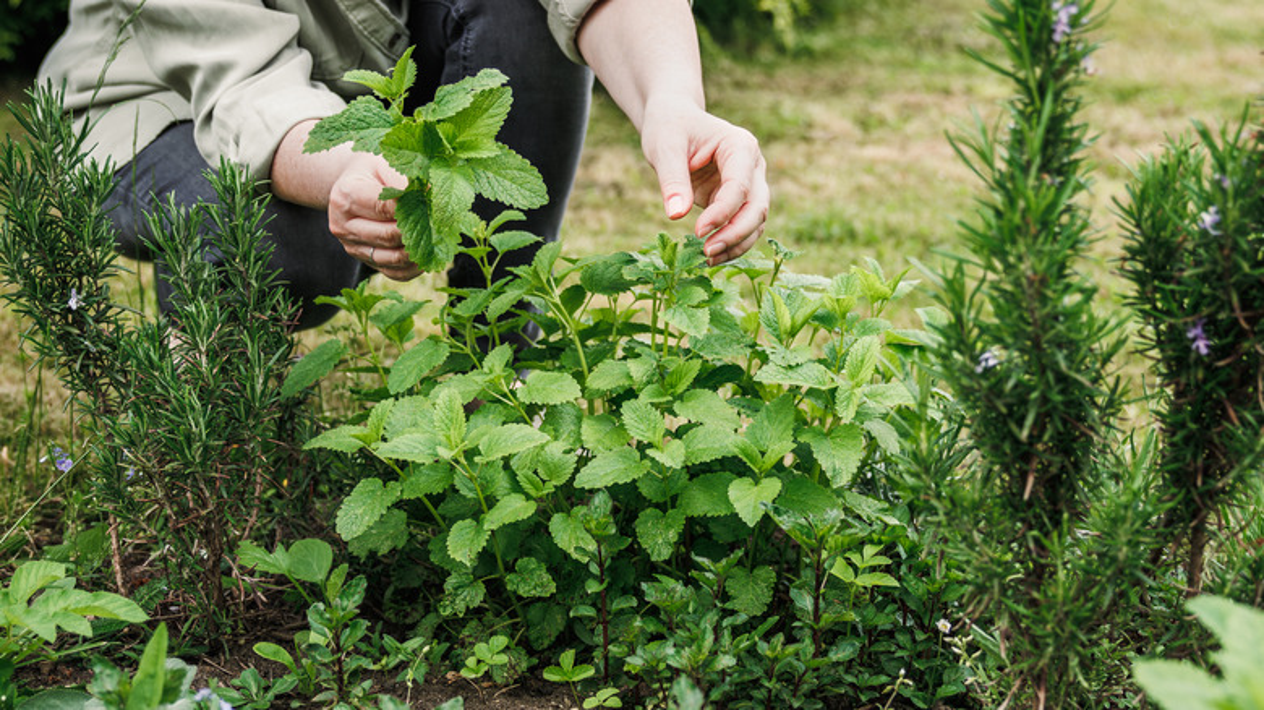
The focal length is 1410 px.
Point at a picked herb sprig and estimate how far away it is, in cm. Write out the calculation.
Pixel: (436, 153)
Opposite edges: (345, 78), (530, 208)
Apparent span = √((530 - 345)² + (208 - 78)²) = 226 px
True span ≈ 16.7 cm
Depth = focal length × true span / apparent span = 1410 × 16.7 / 226 = 104.2 cm
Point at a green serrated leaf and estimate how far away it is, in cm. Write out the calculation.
Pixel: (461, 94)
Opposite edges: (422, 117), (501, 73)
Apparent span = √((501 - 422)² + (117 - 73)²) = 90 px
True span ≈ 6.6 cm
Depth = focal length × true span / apparent span = 1410 × 6.6 / 90 = 103.4 cm
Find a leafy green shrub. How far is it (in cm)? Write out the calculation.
Pixel: (629, 444)
Opposite edges: (313, 148), (960, 678)
Apparent span = √((960 - 313)² + (678 - 148)²) = 836 px
True span ≈ 64.2 cm
Depth = focal length × true span / apparent span = 1410 × 64.2 / 836 = 108.3 cm
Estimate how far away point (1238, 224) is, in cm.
81.3
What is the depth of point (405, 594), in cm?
118.7
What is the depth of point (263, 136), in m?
1.268
